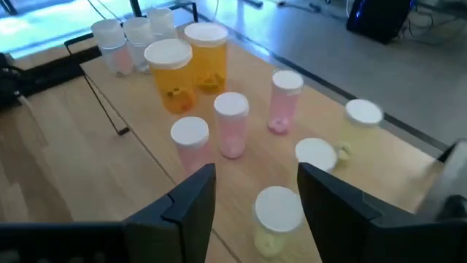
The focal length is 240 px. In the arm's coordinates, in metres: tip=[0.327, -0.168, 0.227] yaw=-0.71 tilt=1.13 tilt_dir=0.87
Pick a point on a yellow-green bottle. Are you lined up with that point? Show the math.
Yellow-green bottle: pixel (277, 215)
Spot straight below the gripper: (258, 203)
Gap right in the picture ≈ 0.010 m
Gap up in the picture ≈ -0.007 m
Picture right, in the arm's axes = (cos(yaw), sin(yaw)) = (cos(-0.71), sin(-0.71)) = (0.758, -0.652)
Picture up, in the arm's axes = (-sin(yaw), cos(yaw)) = (0.652, 0.758)
Move = gap right × picture right + gap up × picture up = 0.010 × (0.758, -0.652) + (-0.007) × (0.652, 0.758) = (0.003, -0.012) m
Target = tip + move = (0.327, -0.168) + (0.003, -0.012) = (0.330, -0.180) m
Distance to move = √(0.003² + (-0.012)²) = 0.012 m
Lined up (within 0.02 m)? 0.012 < 0.02, so yes
